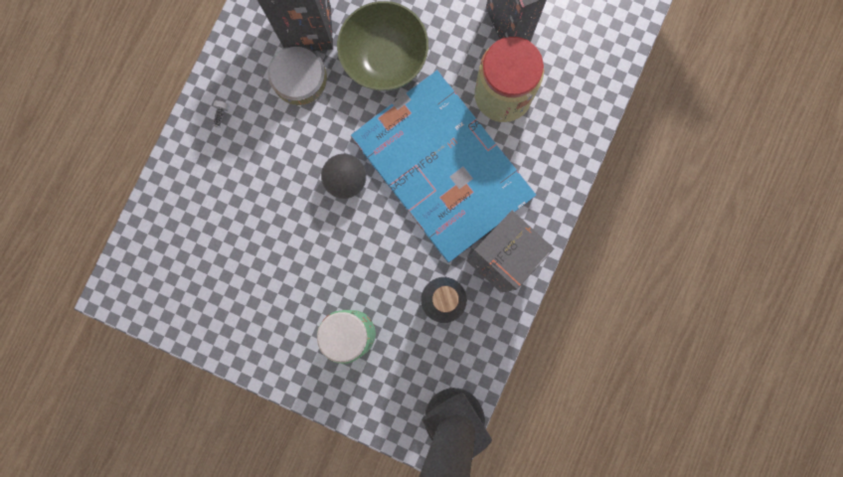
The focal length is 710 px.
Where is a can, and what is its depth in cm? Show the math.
Location: (297, 75)
Edges: (276, 53), (318, 95)
Span in the image = sqrt((318 - 276)**2 + (95 - 53)**2) = 59 px
Physical span ~ 9.0 cm
Distance = focal length * physical span / span in the image = 710 * 9.0 / 59 = 108.3 cm
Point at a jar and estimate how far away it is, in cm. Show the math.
Location: (345, 336)
Edges: (317, 336), (375, 336)
Span in the image = 375 - 317 = 58 px
Physical span ~ 7.9 cm
Distance = focal length * physical span / span in the image = 710 * 7.9 / 58 = 96.7 cm
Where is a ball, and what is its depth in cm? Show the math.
Location: (343, 176)
Edges: (327, 160), (359, 191)
Span in the image = sqrt((359 - 327)**2 + (191 - 160)**2) = 45 px
Physical span ~ 6.4 cm
Distance = focal length * physical span / span in the image = 710 * 6.4 / 45 = 101.0 cm
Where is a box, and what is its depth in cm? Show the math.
Location: (510, 253)
Edges: (488, 234), (531, 273)
Span in the image = sqrt((531 - 488)**2 + (273 - 234)**2) = 58 px
Physical span ~ 7.0 cm
Distance = focal length * physical span / span in the image = 710 * 7.0 / 58 = 85.7 cm
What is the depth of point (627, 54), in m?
1.096
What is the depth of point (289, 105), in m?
1.093
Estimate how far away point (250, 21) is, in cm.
110.7
